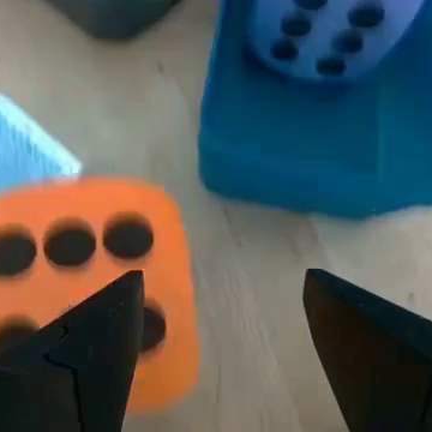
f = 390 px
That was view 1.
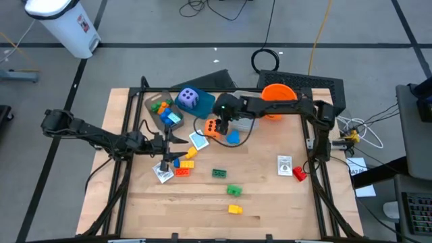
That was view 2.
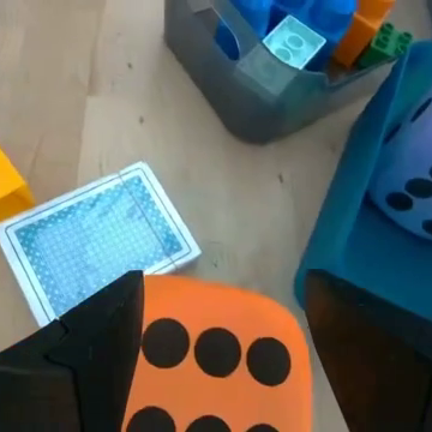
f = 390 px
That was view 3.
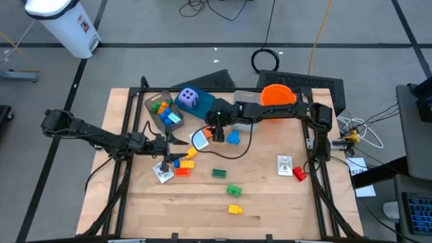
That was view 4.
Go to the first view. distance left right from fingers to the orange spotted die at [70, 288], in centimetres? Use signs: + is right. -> -4.7
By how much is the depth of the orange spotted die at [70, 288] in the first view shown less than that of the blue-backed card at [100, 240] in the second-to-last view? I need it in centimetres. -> 8.5
